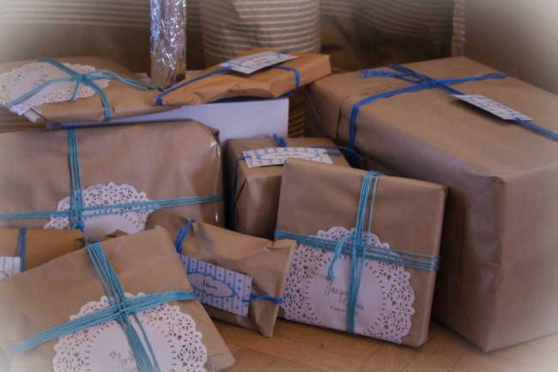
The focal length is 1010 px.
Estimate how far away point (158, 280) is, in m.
0.884
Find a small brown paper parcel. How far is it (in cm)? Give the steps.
Position in the image: (384, 243)
Endpoints: (298, 159), (420, 344)
Apparent size = √((420 - 298)² + (344 - 159)²) = 222 px
True size ≈ 20.6 cm
Depth = focal length · true size / apparent size = 1010 · 20.6 / 222 = 93.7 cm
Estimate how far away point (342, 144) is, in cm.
106.1
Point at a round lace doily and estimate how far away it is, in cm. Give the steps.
Position in the image: (331, 295)
Endpoints: (288, 275), (414, 309)
Apparent size = √((414 - 288)² + (309 - 275)²) = 131 px
True size ≈ 12.1 cm
Depth = focal length · true size / apparent size = 1010 · 12.1 / 131 = 93.3 cm
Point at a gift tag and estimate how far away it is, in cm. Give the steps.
Position in the image: (283, 155)
Endpoints: (245, 157), (327, 154)
Apparent size = √((327 - 245)² + (157 - 154)²) = 82 px
True size ≈ 8.3 cm
Depth = focal length · true size / apparent size = 1010 · 8.3 / 82 = 102.2 cm
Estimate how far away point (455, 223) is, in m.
0.930
